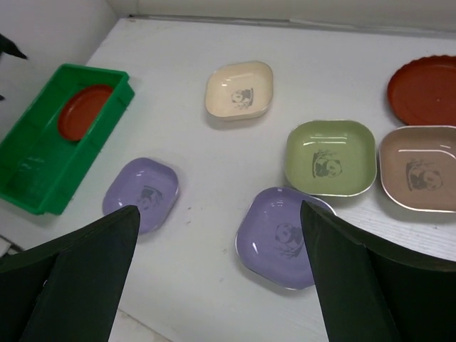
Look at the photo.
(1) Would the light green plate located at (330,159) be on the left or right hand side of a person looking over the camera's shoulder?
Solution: right
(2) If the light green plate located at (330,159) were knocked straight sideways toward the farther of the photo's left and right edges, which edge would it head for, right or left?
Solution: left
